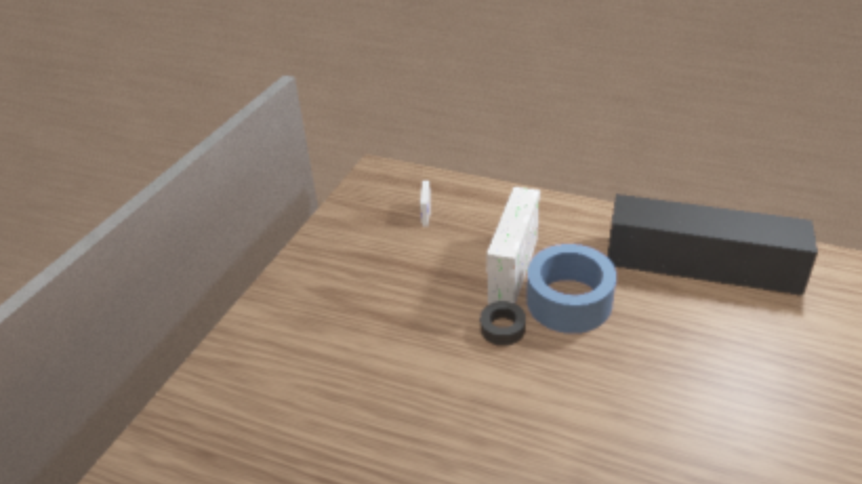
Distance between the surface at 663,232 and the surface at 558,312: 17.3 cm
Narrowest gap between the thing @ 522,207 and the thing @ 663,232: 9.8 cm
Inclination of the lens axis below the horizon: 40 degrees
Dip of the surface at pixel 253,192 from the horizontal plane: 90 degrees
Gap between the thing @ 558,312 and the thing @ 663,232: 3.0 cm
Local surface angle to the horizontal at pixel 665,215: 0 degrees
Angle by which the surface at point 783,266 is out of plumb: 0 degrees
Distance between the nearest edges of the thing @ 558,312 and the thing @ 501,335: 1.4 cm
